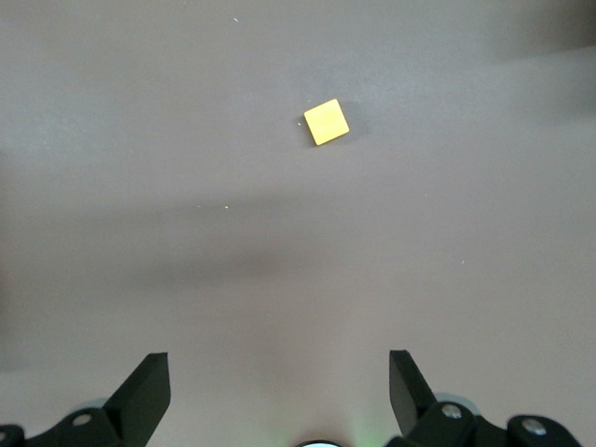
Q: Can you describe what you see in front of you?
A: I see a mostly bare, dull grey surface with a small yellow block resting on it and a few tiny pale specks scattered around. Two black gripper fingers reach in from the bottom corners, and part of a dark-rimmed round shape shows between them at the bottom edge. Soft shadows fall across the surface.
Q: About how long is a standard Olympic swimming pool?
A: An Olympic swimming pool is 50 metres long.
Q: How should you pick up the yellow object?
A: Turn the gripper to line up with two opposite sides, then close the fingers gently around it.
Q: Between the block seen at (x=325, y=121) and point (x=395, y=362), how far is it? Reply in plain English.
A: The straight-line distance between point (x=395, y=362) and the block seen at (x=325, y=121) is 0.421 m.
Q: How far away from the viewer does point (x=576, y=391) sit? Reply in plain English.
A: The scene depth at point (x=576, y=391) is 0.646 m.
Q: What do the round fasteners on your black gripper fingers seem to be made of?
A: They look like they're made of silvery metal.
